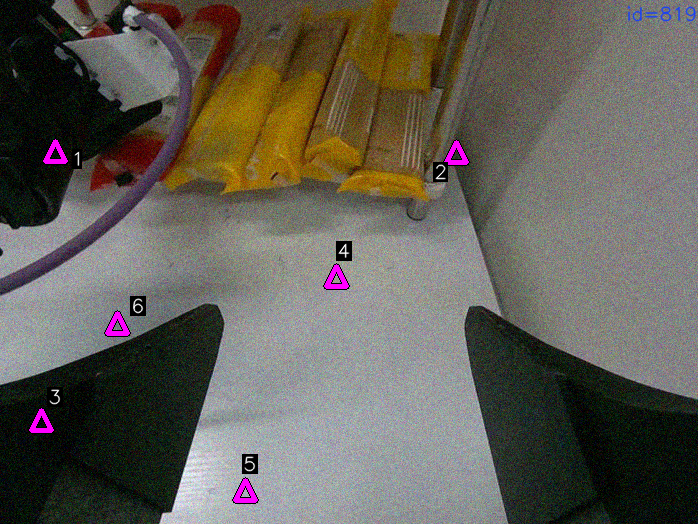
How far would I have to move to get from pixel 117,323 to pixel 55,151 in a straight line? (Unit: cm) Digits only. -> 20.4
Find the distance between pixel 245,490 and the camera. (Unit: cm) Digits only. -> 35.8
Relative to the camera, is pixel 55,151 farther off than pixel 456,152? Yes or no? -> no
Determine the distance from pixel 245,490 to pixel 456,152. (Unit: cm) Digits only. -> 48.8
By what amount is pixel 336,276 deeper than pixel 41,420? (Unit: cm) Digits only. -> 39.7
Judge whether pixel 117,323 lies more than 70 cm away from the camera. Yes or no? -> no
